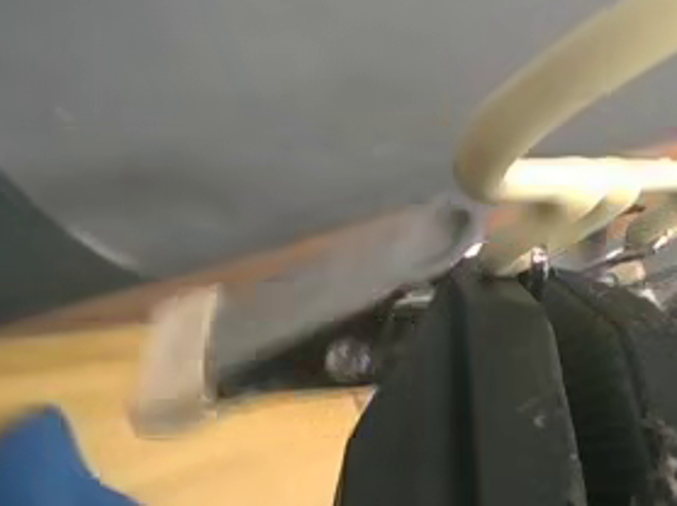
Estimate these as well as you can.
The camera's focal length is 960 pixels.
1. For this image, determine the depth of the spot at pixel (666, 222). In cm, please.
around 11.2 centimetres
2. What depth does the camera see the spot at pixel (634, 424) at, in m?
around 0.070 metres
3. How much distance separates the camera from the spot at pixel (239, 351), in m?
around 0.113 metres
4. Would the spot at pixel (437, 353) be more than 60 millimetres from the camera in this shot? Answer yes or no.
yes
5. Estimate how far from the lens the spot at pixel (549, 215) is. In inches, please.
around 3.7 inches
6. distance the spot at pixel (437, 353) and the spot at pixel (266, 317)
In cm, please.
around 3.9 centimetres
